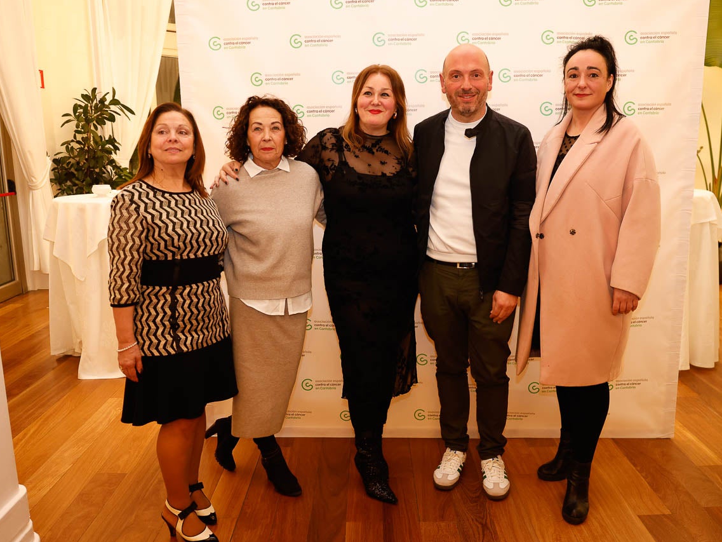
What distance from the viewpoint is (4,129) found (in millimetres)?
5700

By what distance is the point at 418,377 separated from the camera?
9.46 ft

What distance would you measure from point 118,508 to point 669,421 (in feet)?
8.22

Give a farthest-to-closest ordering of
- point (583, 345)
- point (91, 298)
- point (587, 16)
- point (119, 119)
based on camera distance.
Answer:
point (119, 119), point (91, 298), point (587, 16), point (583, 345)

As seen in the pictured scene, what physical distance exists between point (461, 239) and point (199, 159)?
0.99 m

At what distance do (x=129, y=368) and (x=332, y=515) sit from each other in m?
0.95

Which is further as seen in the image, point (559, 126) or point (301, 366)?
point (301, 366)

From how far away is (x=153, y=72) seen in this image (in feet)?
19.9

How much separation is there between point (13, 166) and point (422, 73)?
4.73m

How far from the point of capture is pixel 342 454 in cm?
272

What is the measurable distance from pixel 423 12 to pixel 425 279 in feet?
3.99

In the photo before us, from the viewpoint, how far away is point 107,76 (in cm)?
578

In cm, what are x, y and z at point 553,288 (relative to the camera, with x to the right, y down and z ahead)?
(70, 7, 211)

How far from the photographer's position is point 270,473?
94.5 inches

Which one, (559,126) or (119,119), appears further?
(119,119)

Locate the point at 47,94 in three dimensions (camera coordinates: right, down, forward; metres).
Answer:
(-3.01, -1.70, 5.72)

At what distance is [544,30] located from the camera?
257 centimetres

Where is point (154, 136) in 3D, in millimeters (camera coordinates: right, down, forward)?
(-659, -431, 1889)

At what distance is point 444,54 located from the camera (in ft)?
8.59

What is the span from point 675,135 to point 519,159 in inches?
38.2

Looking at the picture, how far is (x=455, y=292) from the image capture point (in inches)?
87.8

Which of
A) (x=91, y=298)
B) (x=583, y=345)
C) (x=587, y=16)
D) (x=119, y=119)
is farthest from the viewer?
(x=119, y=119)

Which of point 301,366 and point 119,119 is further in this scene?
point 119,119
